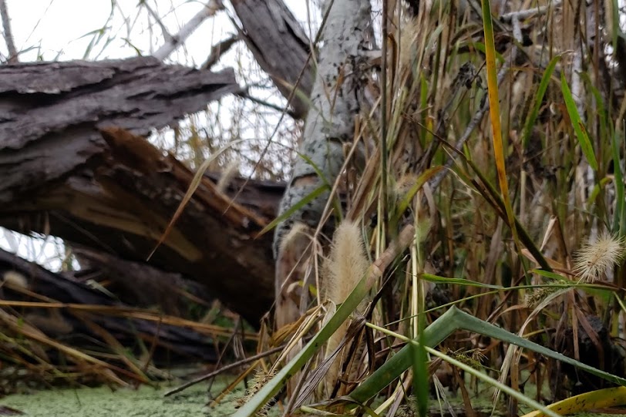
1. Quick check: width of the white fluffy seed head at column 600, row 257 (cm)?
Around 1.7 cm
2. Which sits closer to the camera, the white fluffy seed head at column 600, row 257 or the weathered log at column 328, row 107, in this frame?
The white fluffy seed head
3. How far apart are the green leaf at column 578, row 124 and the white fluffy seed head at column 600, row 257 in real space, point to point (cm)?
Around 6.8 cm
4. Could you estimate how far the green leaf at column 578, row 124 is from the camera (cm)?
Around 48.6 cm
